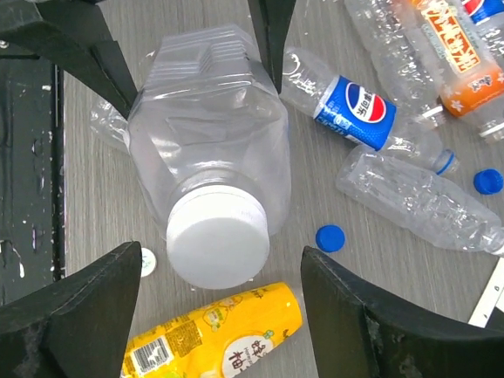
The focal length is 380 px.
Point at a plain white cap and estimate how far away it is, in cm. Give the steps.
Pixel: (219, 249)
Edge pixels: (217, 185), (217, 289)
Size in pixels = 289 − 185 = 104 px
Real size ≈ 4.3 cm
Depth = focal length × real size ÷ size in pixels = 380 × 4.3 ÷ 104 = 15.7 cm
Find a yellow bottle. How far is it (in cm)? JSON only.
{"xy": [212, 345], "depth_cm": 33.4}
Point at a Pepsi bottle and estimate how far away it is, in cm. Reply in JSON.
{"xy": [355, 100], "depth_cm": 39.7}
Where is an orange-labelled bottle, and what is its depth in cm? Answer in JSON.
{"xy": [456, 52], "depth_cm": 42.1}
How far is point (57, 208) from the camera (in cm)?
39.1
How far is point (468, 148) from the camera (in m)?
0.466
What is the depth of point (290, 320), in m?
0.356
